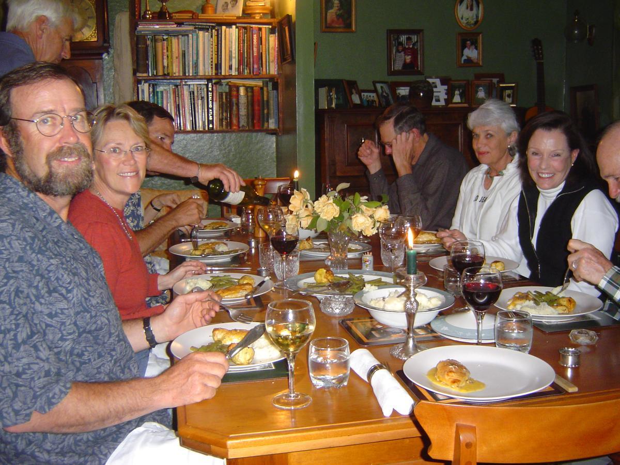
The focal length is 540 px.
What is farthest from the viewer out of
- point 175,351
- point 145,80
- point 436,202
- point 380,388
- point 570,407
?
point 145,80

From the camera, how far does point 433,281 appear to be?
1932 millimetres

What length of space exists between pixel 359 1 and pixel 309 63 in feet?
4.61

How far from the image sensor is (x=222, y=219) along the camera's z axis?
3.52 meters

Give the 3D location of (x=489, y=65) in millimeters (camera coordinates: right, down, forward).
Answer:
(1844, -1712, 5570)

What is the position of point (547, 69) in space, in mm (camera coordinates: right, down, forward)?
(2523, -1732, 5762)

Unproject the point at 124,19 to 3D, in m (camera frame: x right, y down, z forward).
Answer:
(-1.54, -1.77, 4.51)

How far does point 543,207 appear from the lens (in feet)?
7.73

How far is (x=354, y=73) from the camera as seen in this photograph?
17.3 ft

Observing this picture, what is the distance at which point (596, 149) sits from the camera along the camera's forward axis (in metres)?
1.91

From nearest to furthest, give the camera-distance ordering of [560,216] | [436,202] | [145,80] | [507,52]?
[560,216], [436,202], [145,80], [507,52]

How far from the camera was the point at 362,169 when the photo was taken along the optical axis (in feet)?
15.5

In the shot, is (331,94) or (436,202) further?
(331,94)

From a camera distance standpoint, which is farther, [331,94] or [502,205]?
[331,94]

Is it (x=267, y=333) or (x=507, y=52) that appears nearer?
(x=267, y=333)

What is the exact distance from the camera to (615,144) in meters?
1.78

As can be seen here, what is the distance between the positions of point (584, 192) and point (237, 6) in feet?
11.7

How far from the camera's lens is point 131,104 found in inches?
131

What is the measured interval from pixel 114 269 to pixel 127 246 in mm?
98

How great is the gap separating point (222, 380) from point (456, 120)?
13.8 ft

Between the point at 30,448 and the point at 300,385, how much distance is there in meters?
0.57

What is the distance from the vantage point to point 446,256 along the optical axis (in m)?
2.28

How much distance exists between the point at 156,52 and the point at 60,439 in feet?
13.2
